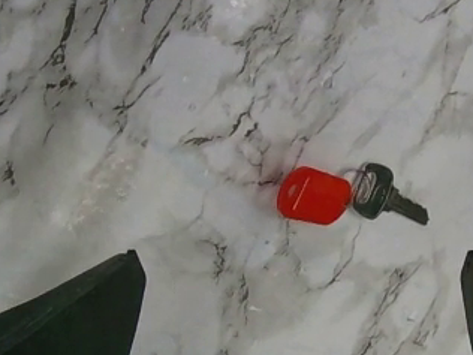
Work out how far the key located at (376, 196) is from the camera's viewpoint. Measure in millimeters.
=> 267 mm
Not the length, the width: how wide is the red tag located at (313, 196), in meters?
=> 0.021 m
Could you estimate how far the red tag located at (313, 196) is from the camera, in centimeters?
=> 23.6 cm
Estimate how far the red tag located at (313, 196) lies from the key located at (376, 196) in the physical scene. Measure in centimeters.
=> 4.2 cm
